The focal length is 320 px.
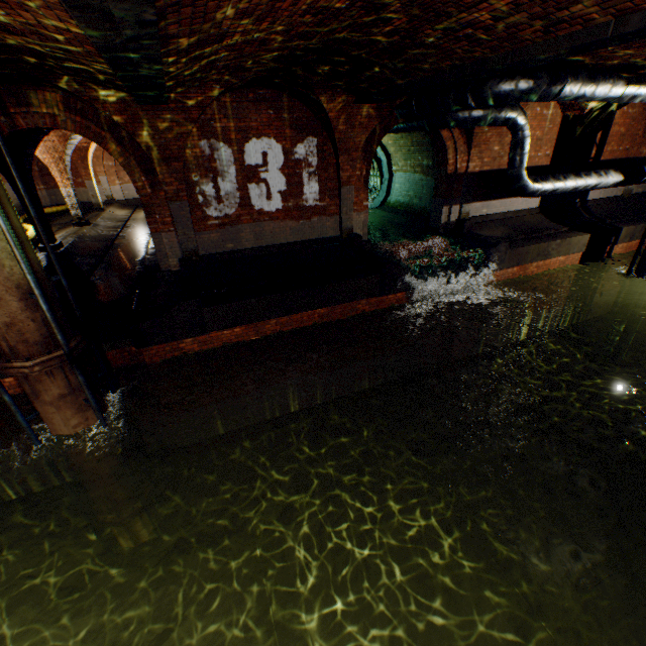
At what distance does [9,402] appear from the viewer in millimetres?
5383

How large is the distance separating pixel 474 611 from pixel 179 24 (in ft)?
35.2

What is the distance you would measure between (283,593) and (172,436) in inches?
199

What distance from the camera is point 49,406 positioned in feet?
18.9

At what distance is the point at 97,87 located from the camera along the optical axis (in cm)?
618

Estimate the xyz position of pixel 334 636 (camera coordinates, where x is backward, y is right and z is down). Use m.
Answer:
(-6.57, 0.24, 6.38)

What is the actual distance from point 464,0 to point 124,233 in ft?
58.7

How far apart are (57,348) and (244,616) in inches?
258

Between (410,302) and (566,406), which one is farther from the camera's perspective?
(566,406)

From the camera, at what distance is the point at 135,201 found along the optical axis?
25.3 metres

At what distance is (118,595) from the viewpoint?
7.22 m

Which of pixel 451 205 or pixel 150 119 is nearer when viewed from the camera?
pixel 150 119

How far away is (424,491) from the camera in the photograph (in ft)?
29.7

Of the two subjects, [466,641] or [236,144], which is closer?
[466,641]

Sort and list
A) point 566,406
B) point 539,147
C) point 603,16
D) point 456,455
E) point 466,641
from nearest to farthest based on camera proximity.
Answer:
point 603,16
point 466,641
point 456,455
point 566,406
point 539,147

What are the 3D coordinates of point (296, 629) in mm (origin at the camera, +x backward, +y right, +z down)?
(-6570, -544, 6232)

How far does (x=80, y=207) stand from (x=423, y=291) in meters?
17.2

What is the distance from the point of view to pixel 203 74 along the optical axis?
567 centimetres

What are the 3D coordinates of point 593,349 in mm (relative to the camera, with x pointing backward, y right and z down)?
(-13383, 11187, 1108)

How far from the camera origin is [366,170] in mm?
10414

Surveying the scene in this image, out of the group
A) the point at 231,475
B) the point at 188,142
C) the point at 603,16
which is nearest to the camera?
the point at 603,16

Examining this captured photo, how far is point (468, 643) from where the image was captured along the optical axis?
6.38 meters

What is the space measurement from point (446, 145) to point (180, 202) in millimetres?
8922
